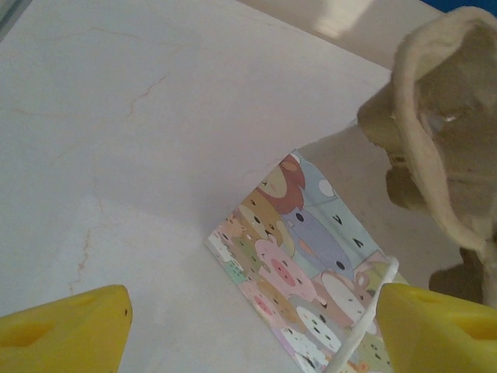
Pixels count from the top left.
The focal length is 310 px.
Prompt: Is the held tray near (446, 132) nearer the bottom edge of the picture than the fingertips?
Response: No.

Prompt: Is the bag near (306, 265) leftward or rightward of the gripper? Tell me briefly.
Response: I'm going with right.

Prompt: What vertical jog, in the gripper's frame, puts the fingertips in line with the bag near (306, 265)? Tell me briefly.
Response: It's 7.3cm down.

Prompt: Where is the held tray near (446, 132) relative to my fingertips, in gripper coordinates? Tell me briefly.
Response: Shift 11.5cm right, 2.3cm up and 10.7cm forward.

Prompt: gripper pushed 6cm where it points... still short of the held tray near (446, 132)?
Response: yes

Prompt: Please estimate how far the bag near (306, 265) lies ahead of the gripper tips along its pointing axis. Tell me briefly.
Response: 10.2cm along the approach axis.

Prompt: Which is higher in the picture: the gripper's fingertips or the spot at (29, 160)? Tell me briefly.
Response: In the picture, the spot at (29, 160) appears higher than the gripper's fingertips.

